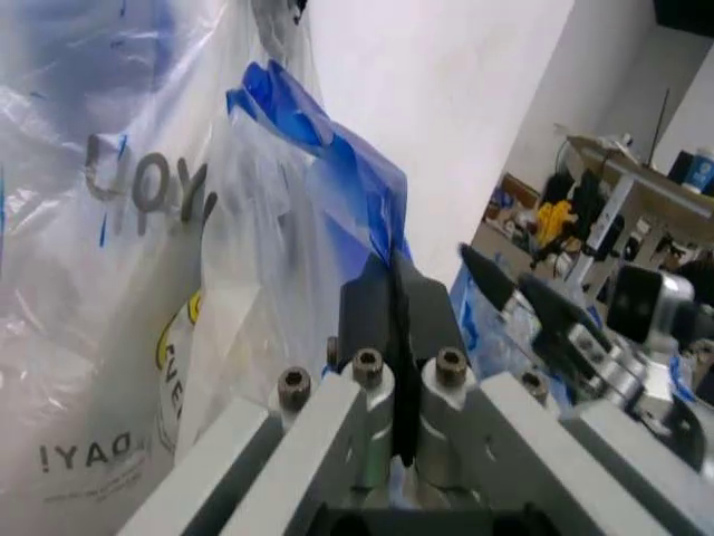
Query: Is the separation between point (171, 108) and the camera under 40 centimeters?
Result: yes
